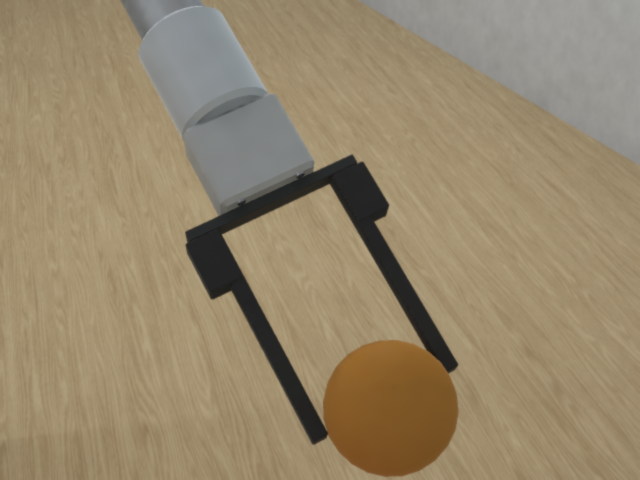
1. The surface at x=401, y=312 to the surface at x=17, y=477, how far?
approx. 0.97m
2. How distant is the surface at x=77, y=215 from the surface at x=459, y=370?
approx. 1.16m
3. Estimate the distance between the camera and the surface at x=362, y=117.
approx. 3.40m
